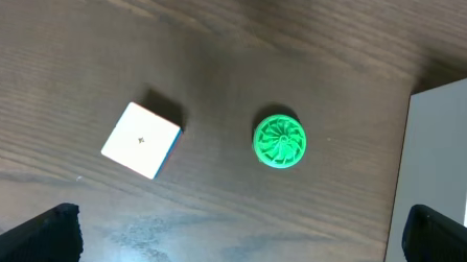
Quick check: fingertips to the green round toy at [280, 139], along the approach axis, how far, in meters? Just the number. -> 0.208
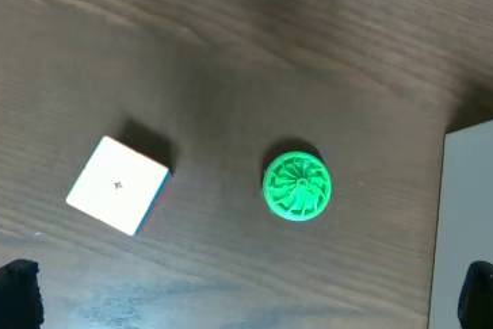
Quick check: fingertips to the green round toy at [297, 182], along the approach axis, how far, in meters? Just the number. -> 0.208
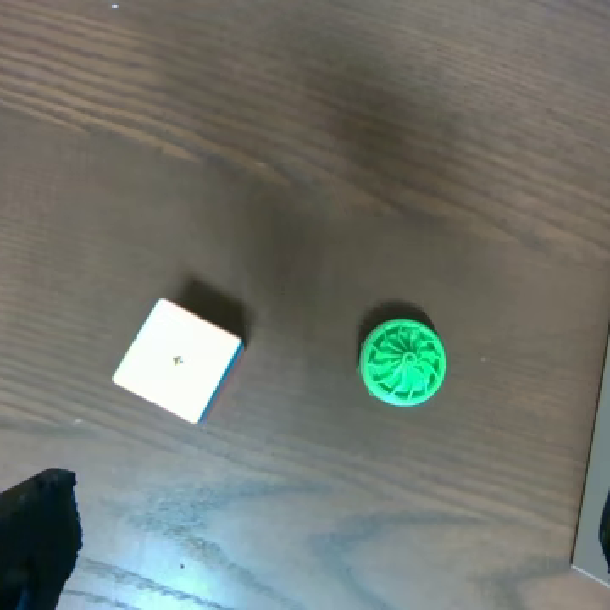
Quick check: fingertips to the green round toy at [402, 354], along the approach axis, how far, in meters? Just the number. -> 0.210
